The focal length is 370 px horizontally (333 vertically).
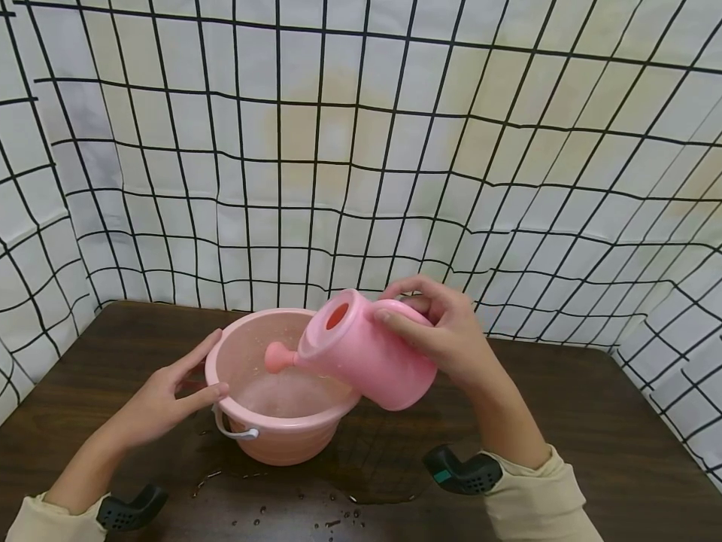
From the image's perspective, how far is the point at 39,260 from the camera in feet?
1.490

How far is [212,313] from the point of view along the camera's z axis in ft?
2.233

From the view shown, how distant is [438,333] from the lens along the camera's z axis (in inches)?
12.49

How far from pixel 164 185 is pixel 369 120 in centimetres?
32.8

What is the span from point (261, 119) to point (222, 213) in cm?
18.0

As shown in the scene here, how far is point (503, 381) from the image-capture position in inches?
12.50

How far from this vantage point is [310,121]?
1.597 ft

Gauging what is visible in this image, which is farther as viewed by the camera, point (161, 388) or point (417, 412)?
point (417, 412)

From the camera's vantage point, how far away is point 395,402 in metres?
0.374

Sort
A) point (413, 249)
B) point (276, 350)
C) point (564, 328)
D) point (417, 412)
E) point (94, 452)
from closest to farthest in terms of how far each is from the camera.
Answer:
point (94, 452)
point (276, 350)
point (417, 412)
point (413, 249)
point (564, 328)

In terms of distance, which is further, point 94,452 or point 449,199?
point 449,199

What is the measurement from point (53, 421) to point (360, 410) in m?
0.418

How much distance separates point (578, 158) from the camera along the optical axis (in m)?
0.533

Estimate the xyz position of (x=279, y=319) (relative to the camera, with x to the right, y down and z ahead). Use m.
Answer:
(-0.115, 0.075, 0.509)

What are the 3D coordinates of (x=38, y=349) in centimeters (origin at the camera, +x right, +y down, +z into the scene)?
(-46.5, 12.6, 49.1)

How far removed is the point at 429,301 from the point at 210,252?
41.8 centimetres

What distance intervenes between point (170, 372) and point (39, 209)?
0.294 meters

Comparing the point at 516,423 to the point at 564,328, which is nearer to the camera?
the point at 516,423

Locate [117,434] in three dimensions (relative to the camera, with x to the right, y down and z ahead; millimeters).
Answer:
(-228, 170, 325)

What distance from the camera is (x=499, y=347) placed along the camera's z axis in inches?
30.01

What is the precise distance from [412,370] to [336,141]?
35.7 centimetres

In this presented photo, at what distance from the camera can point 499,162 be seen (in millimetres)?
520

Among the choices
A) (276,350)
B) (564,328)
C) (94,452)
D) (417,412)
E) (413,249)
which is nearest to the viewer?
(94,452)
